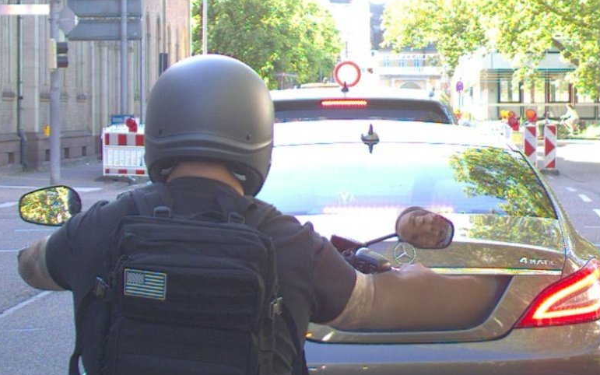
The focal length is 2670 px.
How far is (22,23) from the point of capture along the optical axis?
57928 millimetres

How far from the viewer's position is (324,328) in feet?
17.0

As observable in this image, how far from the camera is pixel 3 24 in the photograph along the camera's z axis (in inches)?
2223

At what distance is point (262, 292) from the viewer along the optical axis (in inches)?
191

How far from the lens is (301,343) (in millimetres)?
5041
